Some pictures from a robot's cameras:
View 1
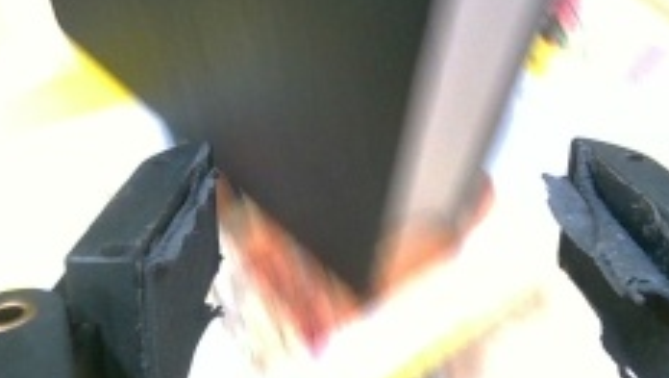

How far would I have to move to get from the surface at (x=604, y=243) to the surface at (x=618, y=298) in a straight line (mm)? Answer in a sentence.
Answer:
The real-world distance between the surface at (x=604, y=243) and the surface at (x=618, y=298) is approximately 7 mm.
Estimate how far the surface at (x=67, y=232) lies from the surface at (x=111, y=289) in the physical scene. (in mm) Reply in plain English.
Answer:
Straight-line distance, the surface at (x=111, y=289) to the surface at (x=67, y=232): 182 mm.
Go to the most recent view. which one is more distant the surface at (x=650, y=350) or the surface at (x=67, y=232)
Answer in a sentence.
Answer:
Comparing how far the surface at (x=650, y=350) and the surface at (x=67, y=232) are from the camera, the farther is the surface at (x=67, y=232).
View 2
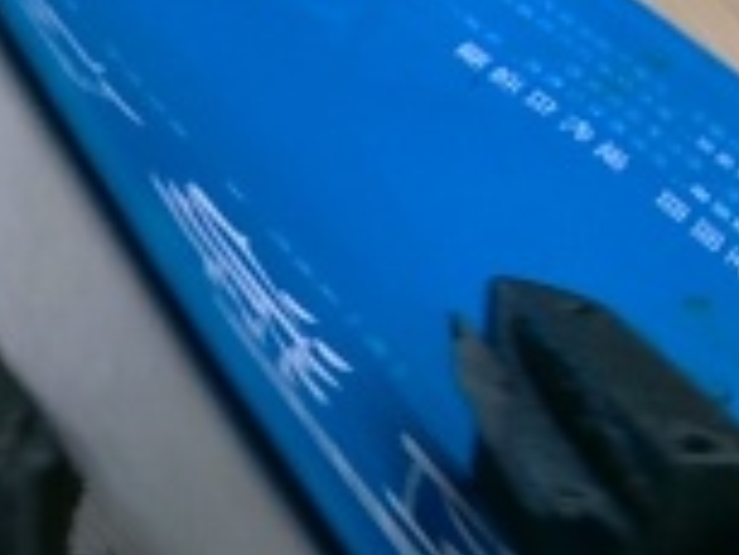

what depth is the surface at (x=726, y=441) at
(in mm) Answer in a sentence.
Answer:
The camera's distance to the surface at (x=726, y=441) comes out to 79 mm.
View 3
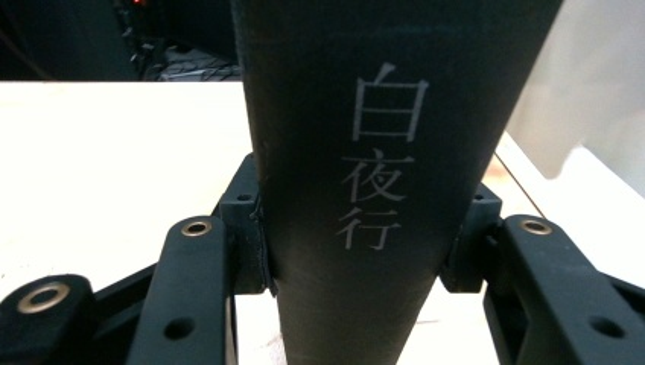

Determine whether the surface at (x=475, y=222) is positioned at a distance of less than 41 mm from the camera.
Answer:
no
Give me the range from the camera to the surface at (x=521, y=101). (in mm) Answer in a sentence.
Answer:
The camera sees the surface at (x=521, y=101) at a depth of 235 mm.
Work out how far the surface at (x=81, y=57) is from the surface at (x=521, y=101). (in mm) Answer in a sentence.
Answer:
The surface at (x=81, y=57) and the surface at (x=521, y=101) sit about 1454 mm from each other.
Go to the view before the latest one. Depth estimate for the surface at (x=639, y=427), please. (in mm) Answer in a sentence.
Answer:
The surface at (x=639, y=427) is at a depth of 81 mm.
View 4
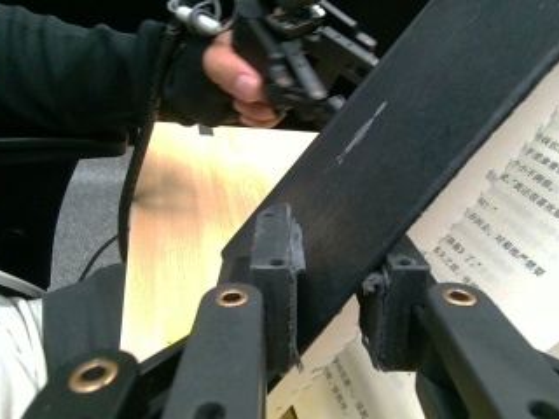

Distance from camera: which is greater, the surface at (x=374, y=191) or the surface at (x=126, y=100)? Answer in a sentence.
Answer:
Between the surface at (x=126, y=100) and the surface at (x=374, y=191), the one that lies farther from the camera is the surface at (x=126, y=100).
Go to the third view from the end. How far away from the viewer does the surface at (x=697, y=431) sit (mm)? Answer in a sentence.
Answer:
Seen from the camera, the surface at (x=697, y=431) lies at a depth of 80 mm.
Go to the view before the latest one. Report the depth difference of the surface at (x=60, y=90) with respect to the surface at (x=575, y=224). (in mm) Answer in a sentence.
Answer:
The depth of the surface at (x=60, y=90) exceeds that of the surface at (x=575, y=224) by 77 mm.
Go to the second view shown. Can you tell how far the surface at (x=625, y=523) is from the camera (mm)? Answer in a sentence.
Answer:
The range from the camera to the surface at (x=625, y=523) is 79 mm.
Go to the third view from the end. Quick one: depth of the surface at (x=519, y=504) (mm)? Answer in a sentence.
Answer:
The surface at (x=519, y=504) lies at roughly 87 mm from the camera.
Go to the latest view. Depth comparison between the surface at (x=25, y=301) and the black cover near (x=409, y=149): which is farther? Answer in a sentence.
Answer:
Checking the surface at (x=25, y=301) against the black cover near (x=409, y=149), the farther from the camera turns out to be the surface at (x=25, y=301).
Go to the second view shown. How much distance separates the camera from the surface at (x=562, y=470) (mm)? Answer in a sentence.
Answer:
From where the picture was taken, the surface at (x=562, y=470) is about 86 mm away.
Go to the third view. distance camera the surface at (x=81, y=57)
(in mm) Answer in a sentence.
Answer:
In camera coordinates, the surface at (x=81, y=57) has a depth of 1192 mm.
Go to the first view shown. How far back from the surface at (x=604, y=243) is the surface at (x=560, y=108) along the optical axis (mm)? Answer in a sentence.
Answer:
The difference in camera distance, the surface at (x=560, y=108) minus the surface at (x=604, y=243), is 229 mm.
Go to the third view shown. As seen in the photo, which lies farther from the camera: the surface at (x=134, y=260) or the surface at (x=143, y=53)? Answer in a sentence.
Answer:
Seen from the camera, of the surface at (x=134, y=260) and the surface at (x=143, y=53) the further one is the surface at (x=143, y=53).
